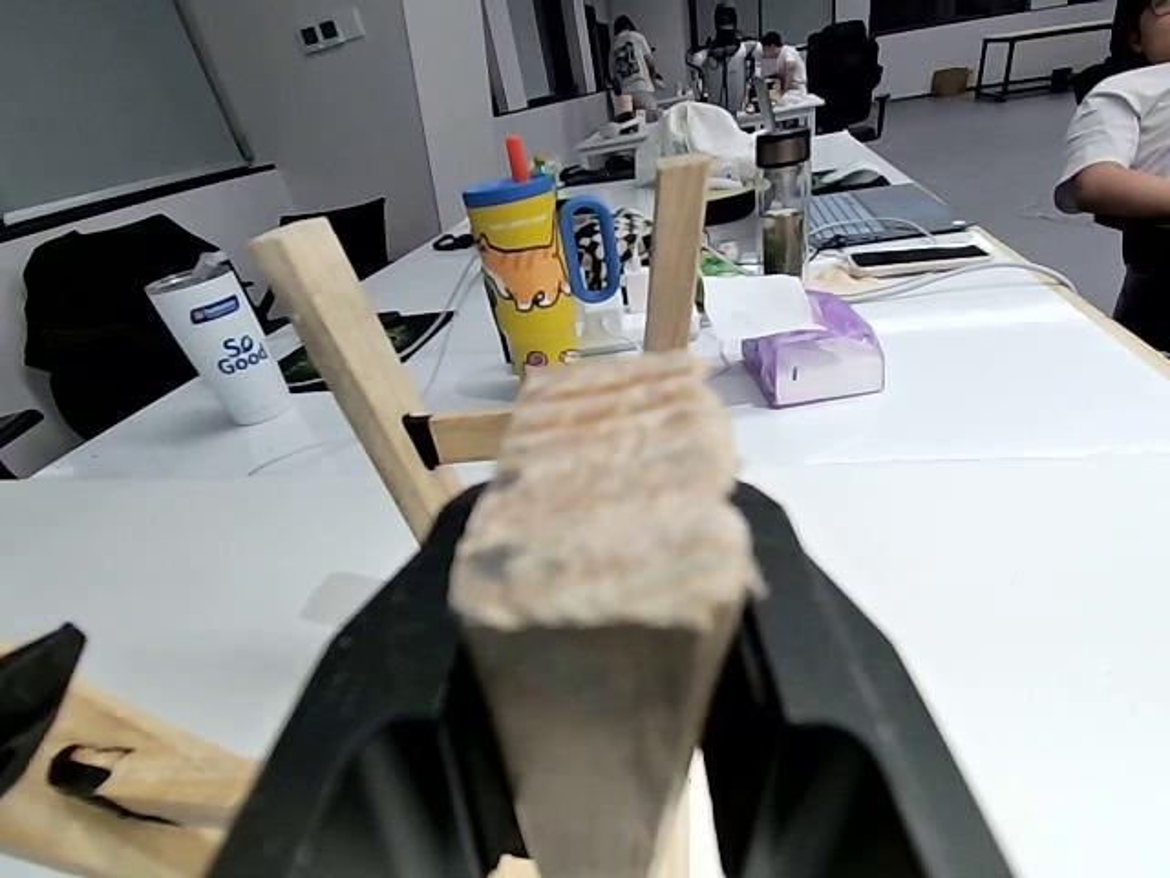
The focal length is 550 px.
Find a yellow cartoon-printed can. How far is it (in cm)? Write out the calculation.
Location: (514, 214)
Endpoints: (485, 283), (577, 260)
Span in pixels = √((577 − 485)² + (283 − 260)²) = 95 px
Physical span ≈ 9.0 cm
Depth = focal length × physical span ÷ span in pixels = 550 × 9.0 ÷ 95 = 52.1 cm
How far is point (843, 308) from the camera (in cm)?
49.8
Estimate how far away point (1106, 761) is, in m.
0.22
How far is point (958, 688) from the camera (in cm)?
25.4
